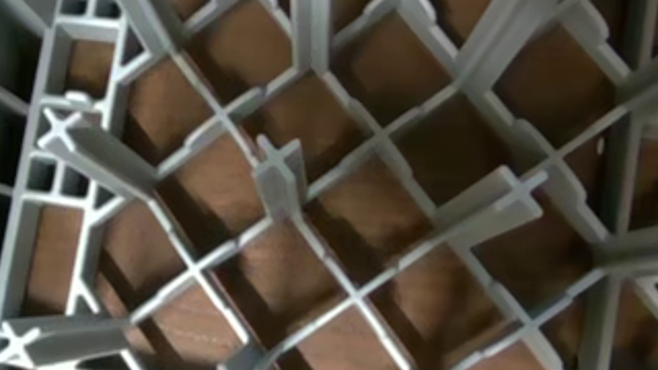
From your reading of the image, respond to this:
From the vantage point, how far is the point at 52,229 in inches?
9.50

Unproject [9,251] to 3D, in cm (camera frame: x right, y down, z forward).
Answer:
(-11.5, 2.3, 22.5)

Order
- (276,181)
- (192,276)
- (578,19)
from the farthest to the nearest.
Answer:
(578,19), (192,276), (276,181)

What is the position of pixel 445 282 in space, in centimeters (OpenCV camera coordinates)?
(3.9, 3.5, 24.3)

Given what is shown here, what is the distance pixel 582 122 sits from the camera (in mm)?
251

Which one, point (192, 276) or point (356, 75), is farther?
point (356, 75)

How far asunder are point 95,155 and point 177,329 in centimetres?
9.2

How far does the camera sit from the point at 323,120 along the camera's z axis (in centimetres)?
25.0

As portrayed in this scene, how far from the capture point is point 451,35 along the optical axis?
0.256 meters

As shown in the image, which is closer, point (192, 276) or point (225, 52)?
point (192, 276)

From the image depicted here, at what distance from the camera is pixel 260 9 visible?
25.8 centimetres

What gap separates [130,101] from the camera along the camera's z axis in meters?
0.251

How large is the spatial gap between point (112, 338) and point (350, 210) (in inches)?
3.78

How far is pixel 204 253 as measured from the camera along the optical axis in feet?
0.801

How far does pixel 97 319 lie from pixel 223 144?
84mm

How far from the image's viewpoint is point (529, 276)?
0.797 ft

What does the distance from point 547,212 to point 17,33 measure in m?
0.196

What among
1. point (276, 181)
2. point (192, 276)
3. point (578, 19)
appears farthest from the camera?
point (578, 19)

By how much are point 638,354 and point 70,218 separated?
0.662 ft

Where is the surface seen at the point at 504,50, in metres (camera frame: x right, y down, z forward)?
(0.049, -0.038, 0.209)

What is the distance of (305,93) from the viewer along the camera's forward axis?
25.2 centimetres

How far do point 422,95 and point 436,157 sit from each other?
23 millimetres

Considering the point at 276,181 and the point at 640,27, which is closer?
the point at 276,181
